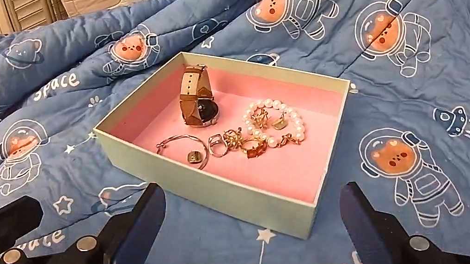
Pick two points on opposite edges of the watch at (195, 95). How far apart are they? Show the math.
True size ≈ 6.4 cm
Opposite edges: (187, 67), (204, 126)
Apparent size = √((204 - 187)² + (126 - 67)²) = 61 px
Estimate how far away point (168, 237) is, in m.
0.196
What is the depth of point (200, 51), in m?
0.383
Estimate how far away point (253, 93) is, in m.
0.324
